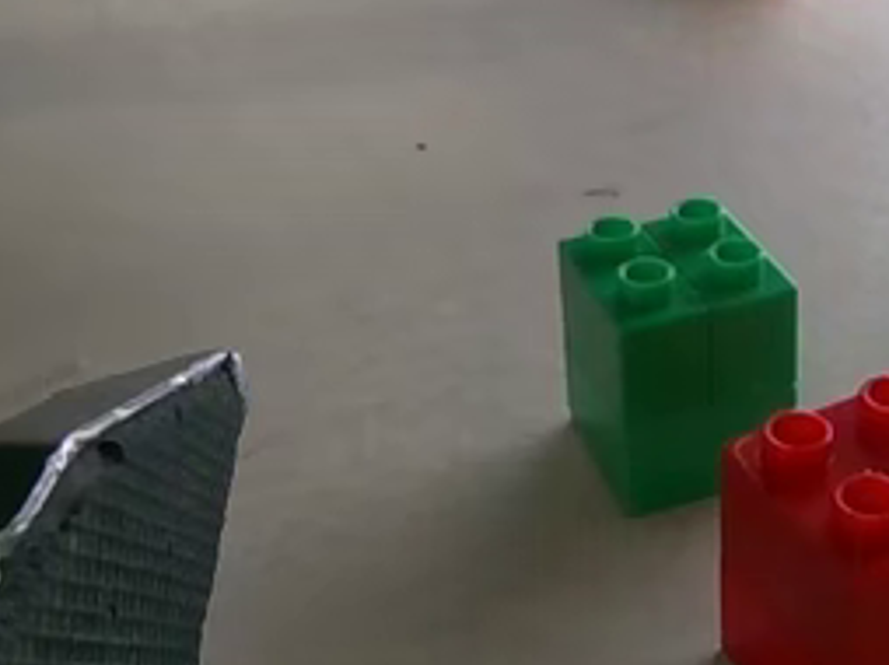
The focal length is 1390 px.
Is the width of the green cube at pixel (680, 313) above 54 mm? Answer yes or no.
no
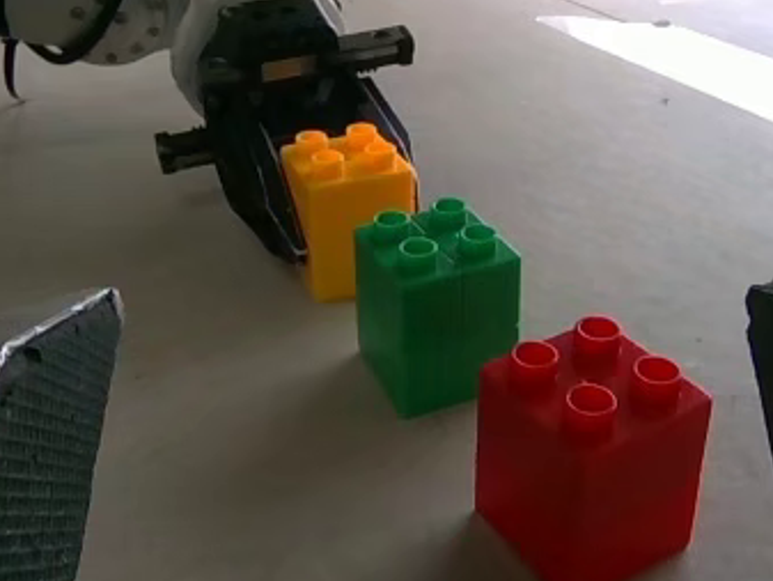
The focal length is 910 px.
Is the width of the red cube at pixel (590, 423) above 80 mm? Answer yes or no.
no
